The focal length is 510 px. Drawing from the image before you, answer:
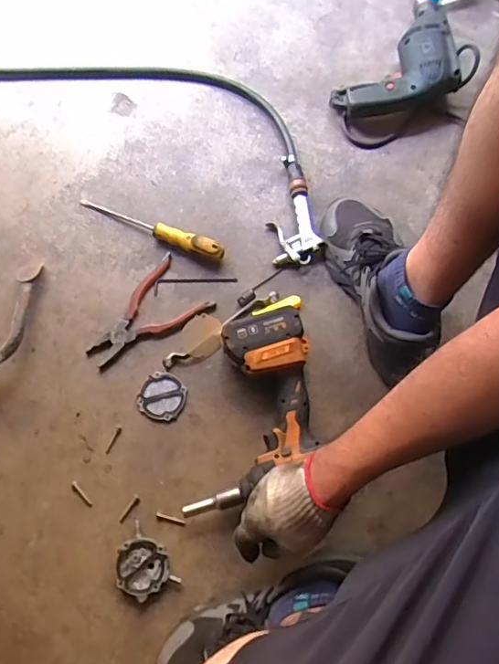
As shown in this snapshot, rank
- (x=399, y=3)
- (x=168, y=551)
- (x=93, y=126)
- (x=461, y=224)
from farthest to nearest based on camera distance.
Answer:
(x=399, y=3) > (x=93, y=126) > (x=168, y=551) > (x=461, y=224)

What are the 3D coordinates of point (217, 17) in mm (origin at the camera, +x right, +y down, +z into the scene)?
(-61, -592, 955)

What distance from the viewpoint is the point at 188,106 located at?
89.0 centimetres

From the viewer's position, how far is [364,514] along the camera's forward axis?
695 millimetres

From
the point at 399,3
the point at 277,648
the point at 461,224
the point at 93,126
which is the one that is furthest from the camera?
the point at 399,3

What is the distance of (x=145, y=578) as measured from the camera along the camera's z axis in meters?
0.652

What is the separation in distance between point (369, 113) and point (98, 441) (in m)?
0.671

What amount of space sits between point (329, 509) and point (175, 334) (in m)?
0.346

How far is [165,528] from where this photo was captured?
680mm

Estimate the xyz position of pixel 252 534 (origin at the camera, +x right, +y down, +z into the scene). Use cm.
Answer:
(0.3, 21.1, 53.9)

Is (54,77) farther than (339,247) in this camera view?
Yes

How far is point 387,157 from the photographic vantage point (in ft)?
2.835

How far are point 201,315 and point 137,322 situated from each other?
4.03 inches

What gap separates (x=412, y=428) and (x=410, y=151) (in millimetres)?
586

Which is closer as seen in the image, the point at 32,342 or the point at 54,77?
the point at 32,342

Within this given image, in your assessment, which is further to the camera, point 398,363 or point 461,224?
point 398,363

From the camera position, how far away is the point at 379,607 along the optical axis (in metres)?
0.318

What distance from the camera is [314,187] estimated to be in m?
0.845

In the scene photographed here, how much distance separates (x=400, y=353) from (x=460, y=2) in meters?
0.776

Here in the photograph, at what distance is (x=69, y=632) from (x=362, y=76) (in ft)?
3.222

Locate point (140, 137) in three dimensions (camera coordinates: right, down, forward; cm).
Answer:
(-18.7, -33.3, 86.9)

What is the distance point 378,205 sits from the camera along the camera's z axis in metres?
0.825

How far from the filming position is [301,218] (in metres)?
0.808
